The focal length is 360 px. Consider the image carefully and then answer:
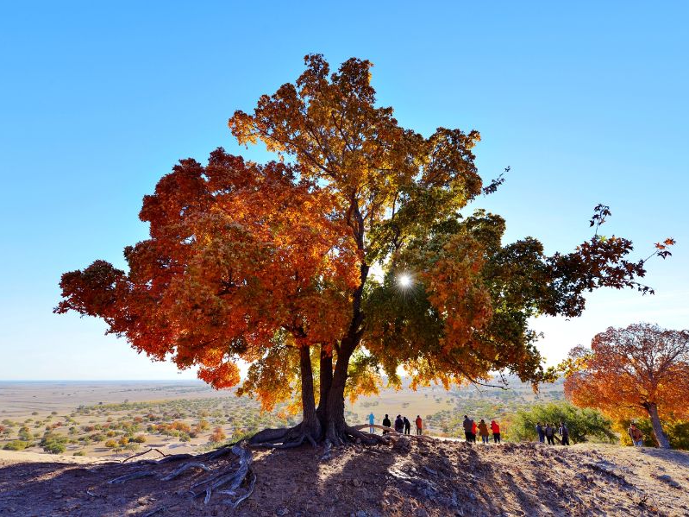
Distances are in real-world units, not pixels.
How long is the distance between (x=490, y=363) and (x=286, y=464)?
7.36 m

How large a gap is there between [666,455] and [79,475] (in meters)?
26.2

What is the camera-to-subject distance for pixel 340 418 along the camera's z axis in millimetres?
14959

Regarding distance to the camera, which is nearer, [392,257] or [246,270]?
[246,270]

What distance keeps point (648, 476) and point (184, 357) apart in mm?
18857

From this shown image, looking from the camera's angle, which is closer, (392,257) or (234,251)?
(234,251)

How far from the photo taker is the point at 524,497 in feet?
35.4

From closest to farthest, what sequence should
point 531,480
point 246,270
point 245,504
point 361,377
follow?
point 245,504, point 246,270, point 531,480, point 361,377

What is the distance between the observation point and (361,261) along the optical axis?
14.1 meters

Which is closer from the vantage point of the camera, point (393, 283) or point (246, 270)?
point (246, 270)

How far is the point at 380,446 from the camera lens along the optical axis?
14250 mm

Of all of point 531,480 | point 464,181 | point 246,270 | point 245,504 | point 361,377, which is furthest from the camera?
point 361,377

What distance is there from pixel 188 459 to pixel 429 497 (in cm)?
761

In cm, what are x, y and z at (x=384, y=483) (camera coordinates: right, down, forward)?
(112, 627, 994)

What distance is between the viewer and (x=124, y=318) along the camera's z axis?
13.0 m

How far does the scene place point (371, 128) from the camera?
15.1 meters

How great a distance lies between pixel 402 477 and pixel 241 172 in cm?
1229

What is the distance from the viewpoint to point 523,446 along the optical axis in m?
16.4

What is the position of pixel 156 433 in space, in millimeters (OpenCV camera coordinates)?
(-23300, 21724, 45322)

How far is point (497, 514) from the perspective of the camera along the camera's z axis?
952cm

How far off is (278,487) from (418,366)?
9.03 metres

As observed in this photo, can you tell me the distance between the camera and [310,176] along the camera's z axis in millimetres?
16942

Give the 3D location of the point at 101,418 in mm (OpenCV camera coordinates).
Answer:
(-42462, 27874, 64179)
